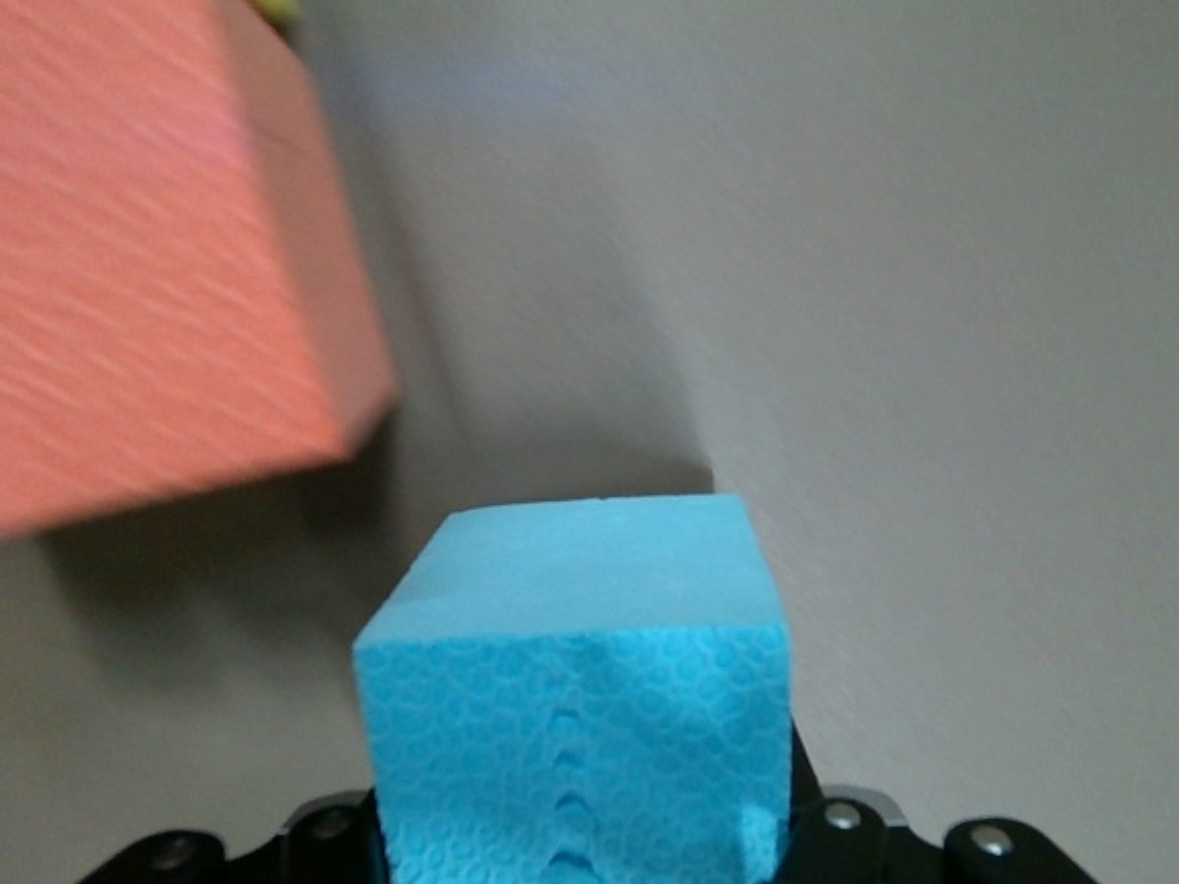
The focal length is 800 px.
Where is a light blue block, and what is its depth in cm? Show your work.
Pixel: (576, 670)
Edge pixels: (365, 715), (789, 715)
Size in the image = 789 − 365 = 424 px
True size ≈ 5.6 cm
Depth = focal length × true size ÷ size in the image = 800 × 5.6 ÷ 424 = 10.6 cm
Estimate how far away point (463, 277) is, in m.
0.152
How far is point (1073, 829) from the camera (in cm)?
21.2
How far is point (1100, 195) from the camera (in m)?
0.174
